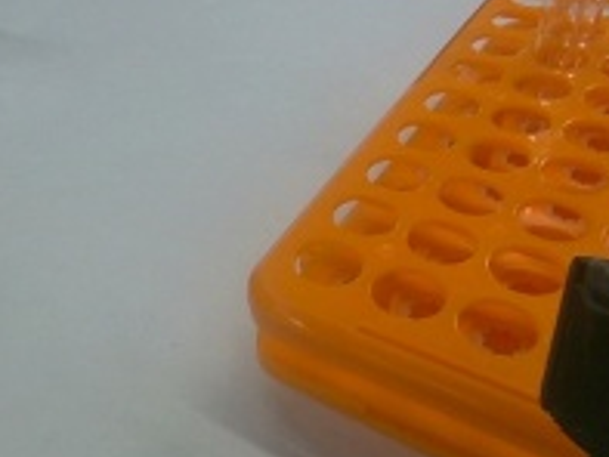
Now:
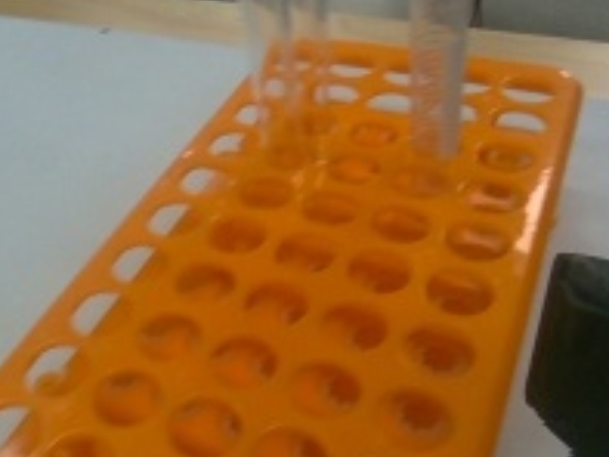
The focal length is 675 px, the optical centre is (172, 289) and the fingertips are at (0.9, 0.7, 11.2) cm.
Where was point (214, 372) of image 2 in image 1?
[525, 227]
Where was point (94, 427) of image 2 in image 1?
[414, 262]
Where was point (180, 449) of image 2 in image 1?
[507, 285]
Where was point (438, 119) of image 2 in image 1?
out of view
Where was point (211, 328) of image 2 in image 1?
[512, 192]
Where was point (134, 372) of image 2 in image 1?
[443, 222]
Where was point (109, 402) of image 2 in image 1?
[424, 244]
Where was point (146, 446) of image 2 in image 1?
[472, 280]
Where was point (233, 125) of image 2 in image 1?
[491, 30]
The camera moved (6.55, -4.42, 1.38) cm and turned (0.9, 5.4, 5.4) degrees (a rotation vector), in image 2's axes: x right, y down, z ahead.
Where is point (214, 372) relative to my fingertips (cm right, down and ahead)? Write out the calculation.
Match in image 1: (525, 227)
Lens distortion: small
Corrected for the turn = (525, 227) rotated by (-0.9, -5.4, -5.4) degrees = (441, 212)
Parallax in x = 441 - 214 = 227 px
Pixels from centre = 441 - 172 = 269 px
Depth = (focal length * move right - pixels from centre * move ahead) / parallax = (675 * 6.55 - 269 * 1.38) / 227 = (4421.25 - 371.22) / 227 = 4050.03 / 227 = 17.8 cm
Right of the camera = (x - centre x) * depth / focal length = (214 - 172) * 17.8 / 675 = 1.1 cm
Down from the camera = (y - centre y) * depth / focal length = (372 - 289) * 17.8 / 675 = 2.2 cm
Offset = (right, down, depth) - fingertips = (1.1, 2.2, 17.8) - (0.9, 0.7, 11.2) = (0.2, 1.5, 6.6) cm
If I closed now, would that point be between the fingertips? no
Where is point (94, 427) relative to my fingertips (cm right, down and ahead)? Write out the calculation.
Match in image 1: (414, 262)
Lens distortion: small
Corrected for the turn = (414, 262) rotated by (-0.9, -5.4, -5.4) degrees = (341, 254)
Parallax in x = 341 - 94 = 247 px
Pixels from centre = 341 - 172 = 169 px
Depth = (focal length * move right - pixels from centre * move ahead) / parallax = (675 * 6.55 - 169 * 1.38) / 247 = (4421.25 - 233.22) / 247 = 4188.03 / 247 = 17.0 cm
Right of the camera = (x - centre x) * depth / focal length = (94 - 172) * 17.0 / 675 = -2.0 cm
Down from the camera = (y - centre y) * depth / focal length = (427 - 289) * 17.0 / 675 = 3.5 cm
Offset = (right, down, depth) - fingertips = (-2.0, 3.5, 17.0) - (0.9, 0.7, 11.2) = (-2.9, 2.8, 5.8) cm
If I closed now, would that point be between the fingertips? no
